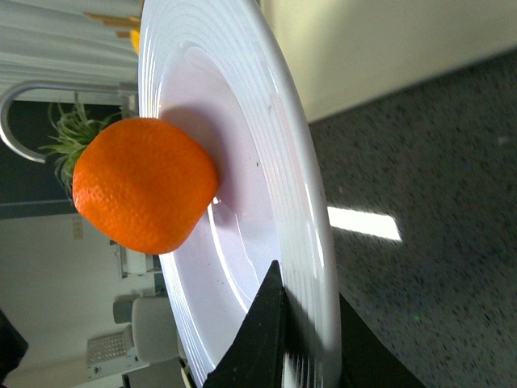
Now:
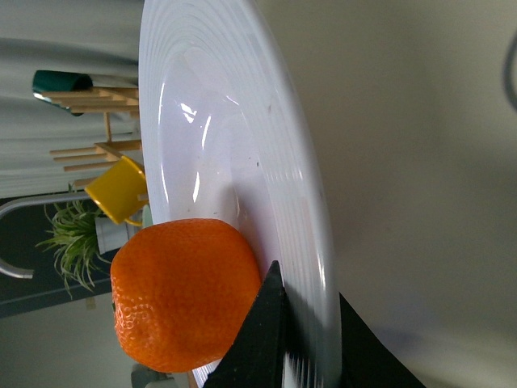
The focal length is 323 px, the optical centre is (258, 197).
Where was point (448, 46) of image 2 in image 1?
out of view
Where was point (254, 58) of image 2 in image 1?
moved
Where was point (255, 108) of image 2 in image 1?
moved
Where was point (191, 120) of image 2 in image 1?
out of view
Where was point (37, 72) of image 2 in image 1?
out of view
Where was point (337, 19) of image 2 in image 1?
out of view
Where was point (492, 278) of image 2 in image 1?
out of view
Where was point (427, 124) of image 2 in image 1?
out of view
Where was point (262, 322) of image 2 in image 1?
on the gripper
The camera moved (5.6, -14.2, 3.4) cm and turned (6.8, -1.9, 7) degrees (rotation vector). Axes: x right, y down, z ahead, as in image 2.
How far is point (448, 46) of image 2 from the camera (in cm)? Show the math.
Same point in image 1: out of view, so can't triangulate
Depth by eye: about 8.4 cm
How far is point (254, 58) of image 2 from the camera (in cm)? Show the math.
Same point in image 1: it moved, so can't triangulate
Depth by eye: about 7.0 cm
